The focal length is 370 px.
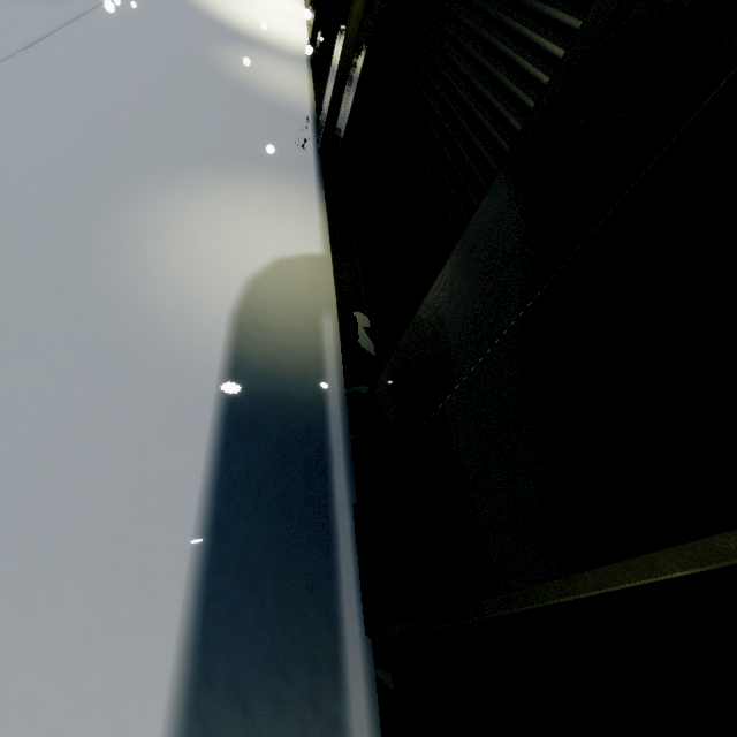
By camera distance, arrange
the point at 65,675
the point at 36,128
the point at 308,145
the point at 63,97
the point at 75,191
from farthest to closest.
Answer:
the point at 308,145
the point at 63,97
the point at 36,128
the point at 75,191
the point at 65,675

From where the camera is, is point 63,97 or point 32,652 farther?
point 63,97

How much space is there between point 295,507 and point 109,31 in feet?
35.1

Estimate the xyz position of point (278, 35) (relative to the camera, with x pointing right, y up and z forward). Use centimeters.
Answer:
(-301, 1109, 1226)

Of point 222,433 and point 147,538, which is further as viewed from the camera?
point 222,433

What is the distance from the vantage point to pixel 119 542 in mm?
2484

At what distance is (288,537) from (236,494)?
0.53 metres

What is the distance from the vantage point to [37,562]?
2289mm

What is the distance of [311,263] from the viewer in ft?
16.8

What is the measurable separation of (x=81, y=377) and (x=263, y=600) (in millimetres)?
2336

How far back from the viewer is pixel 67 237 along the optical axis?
13.0 feet

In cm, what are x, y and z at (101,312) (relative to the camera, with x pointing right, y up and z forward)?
(-255, 53, 353)

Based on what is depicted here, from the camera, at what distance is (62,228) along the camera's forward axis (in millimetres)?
4023

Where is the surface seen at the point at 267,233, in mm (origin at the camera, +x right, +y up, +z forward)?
(-1426, 1915, 5215)

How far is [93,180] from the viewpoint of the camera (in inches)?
184

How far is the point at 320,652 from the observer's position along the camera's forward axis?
2475 mm

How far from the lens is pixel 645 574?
3.29 ft

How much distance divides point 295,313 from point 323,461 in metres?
1.87

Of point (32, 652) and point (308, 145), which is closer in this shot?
point (32, 652)

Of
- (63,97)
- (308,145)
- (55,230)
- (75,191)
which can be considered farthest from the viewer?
(308,145)

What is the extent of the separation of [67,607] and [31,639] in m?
0.19

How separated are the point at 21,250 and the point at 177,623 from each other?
12.5 ft

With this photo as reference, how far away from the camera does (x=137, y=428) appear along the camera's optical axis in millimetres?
2980
